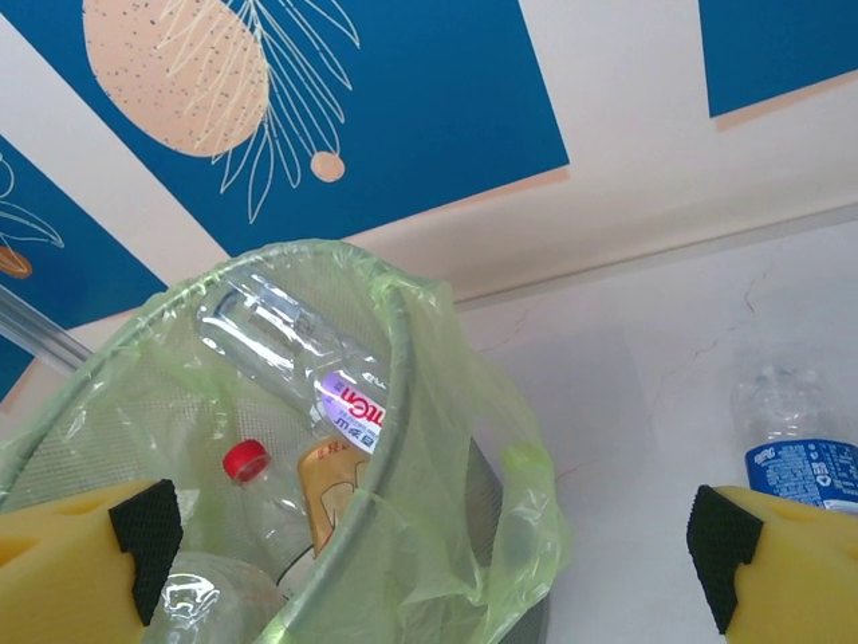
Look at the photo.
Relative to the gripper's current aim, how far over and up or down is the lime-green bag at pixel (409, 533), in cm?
Move 0.9cm left and 9.3cm down to align with the lime-green bag.
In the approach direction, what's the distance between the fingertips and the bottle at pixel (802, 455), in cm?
The bottle at pixel (802, 455) is 18.7cm ahead.
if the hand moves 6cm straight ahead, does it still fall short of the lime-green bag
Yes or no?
yes
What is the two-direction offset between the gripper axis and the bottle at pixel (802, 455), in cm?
The in-plane displacement from the gripper axis to the bottle at pixel (802, 455) amounts to 23.2cm right and 14.9cm down.
